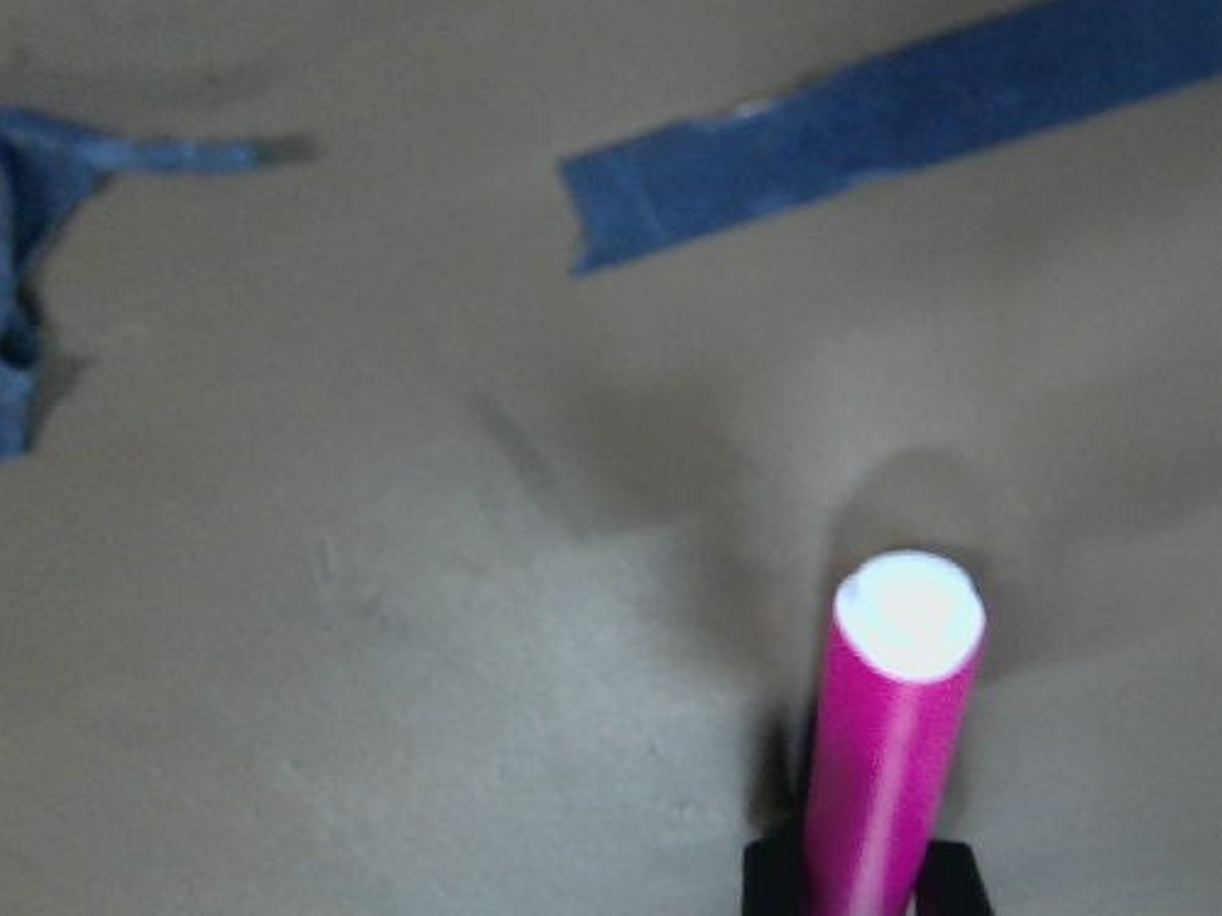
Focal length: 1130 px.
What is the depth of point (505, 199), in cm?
9.3
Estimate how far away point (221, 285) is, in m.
0.096
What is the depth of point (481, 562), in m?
0.118
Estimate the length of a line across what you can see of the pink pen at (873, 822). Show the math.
Real span ≈ 1.5 cm
Edges: (807, 811), (930, 832)
Span in the image = √((930 - 807)² + (832 - 811)²) = 125 px
